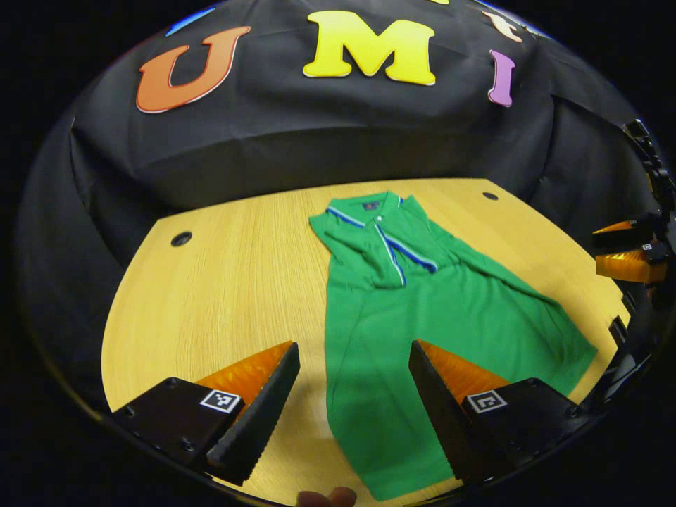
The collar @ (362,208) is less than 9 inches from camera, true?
no

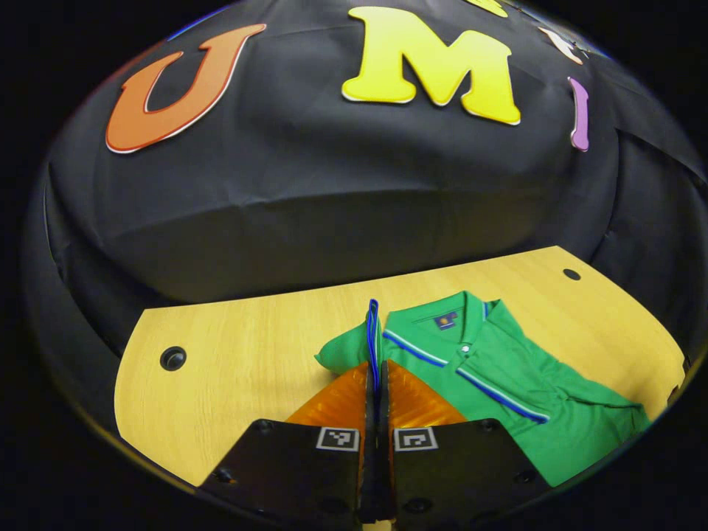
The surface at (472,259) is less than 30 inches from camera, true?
yes

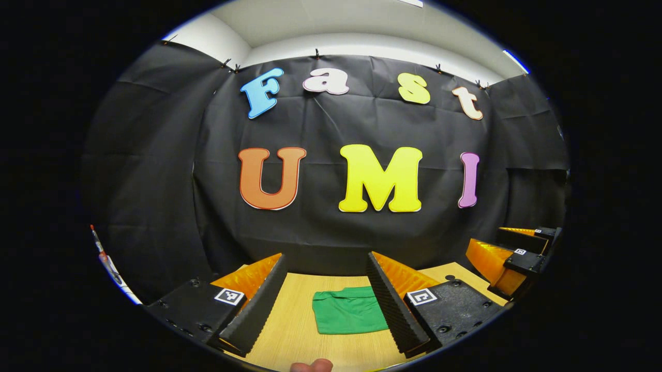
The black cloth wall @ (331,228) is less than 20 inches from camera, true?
no

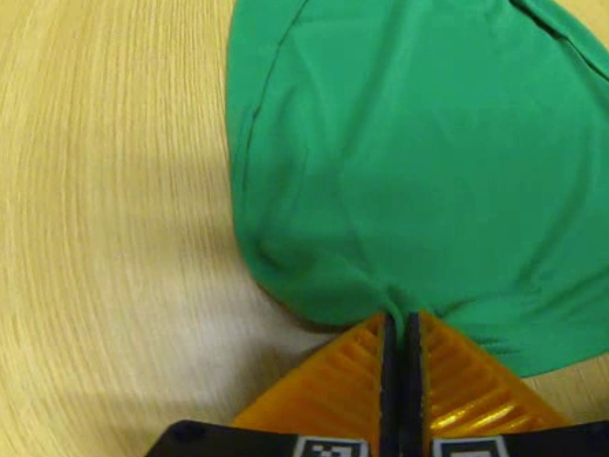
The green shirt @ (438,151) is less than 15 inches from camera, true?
yes

